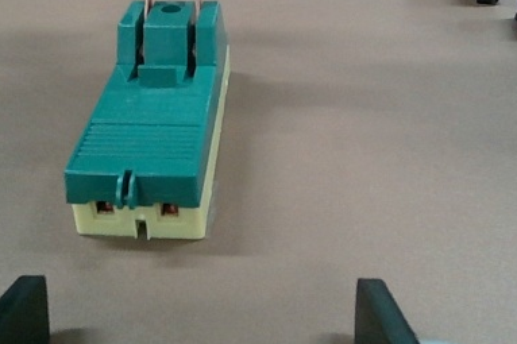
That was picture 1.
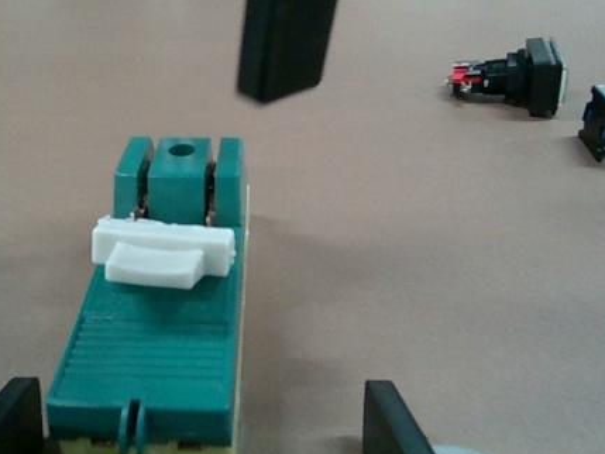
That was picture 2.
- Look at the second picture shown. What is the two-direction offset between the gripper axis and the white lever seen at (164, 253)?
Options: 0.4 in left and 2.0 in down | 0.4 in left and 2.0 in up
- 0.4 in left and 2.0 in up
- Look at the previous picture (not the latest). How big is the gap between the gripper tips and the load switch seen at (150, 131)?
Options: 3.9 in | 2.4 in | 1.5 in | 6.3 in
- 2.4 in
